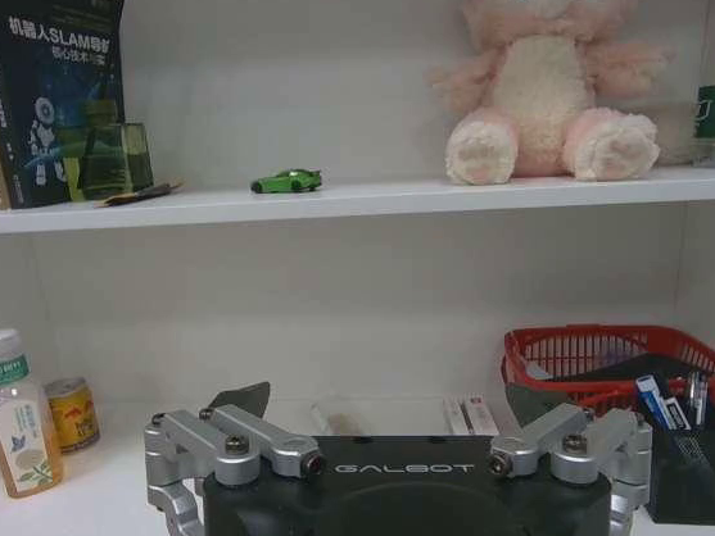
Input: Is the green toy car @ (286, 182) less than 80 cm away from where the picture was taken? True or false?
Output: True
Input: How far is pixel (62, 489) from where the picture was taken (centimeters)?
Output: 62.3
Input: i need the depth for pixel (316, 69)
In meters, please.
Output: 0.679
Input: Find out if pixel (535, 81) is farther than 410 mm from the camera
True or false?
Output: True
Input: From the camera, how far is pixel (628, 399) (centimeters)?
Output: 55.8
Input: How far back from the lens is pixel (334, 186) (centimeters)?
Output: 61.7
